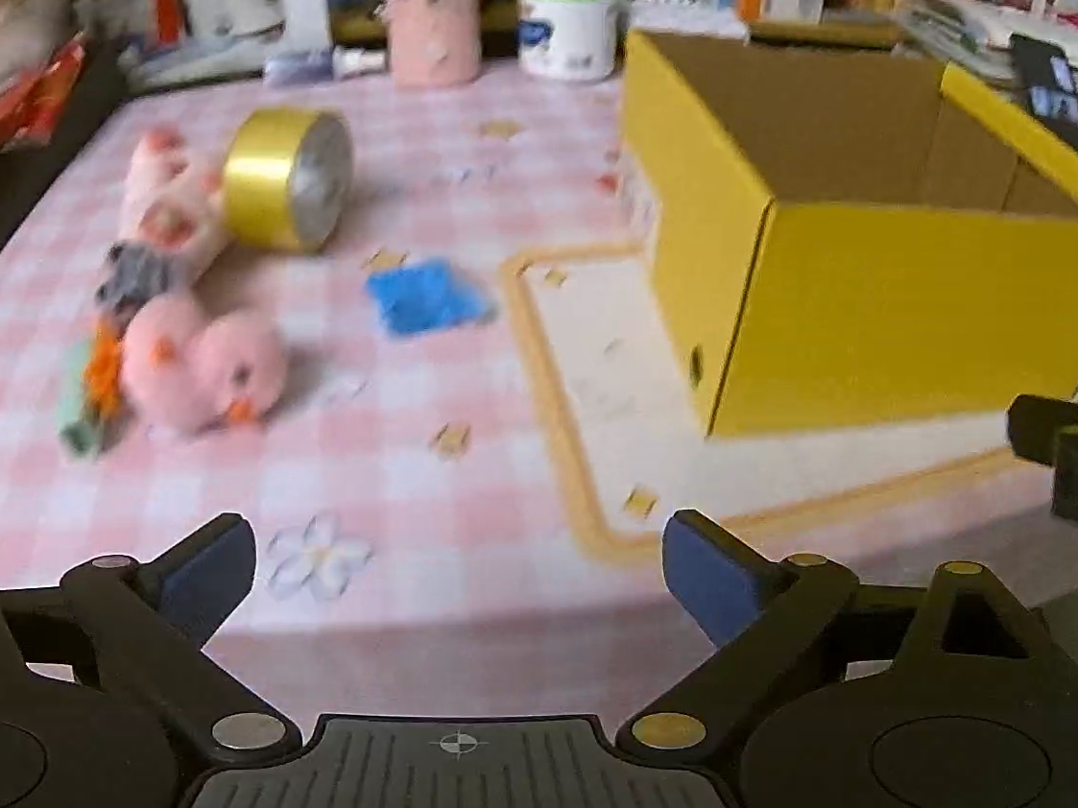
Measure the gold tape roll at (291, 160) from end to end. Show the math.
Physical span ≈ 8.1 cm
Opposite edges: (277, 248), (296, 108)
Span in pixels = √((296 - 277)² + (248 - 108)²) = 141 px
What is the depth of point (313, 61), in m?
0.645
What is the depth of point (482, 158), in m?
0.514
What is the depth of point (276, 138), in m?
0.376
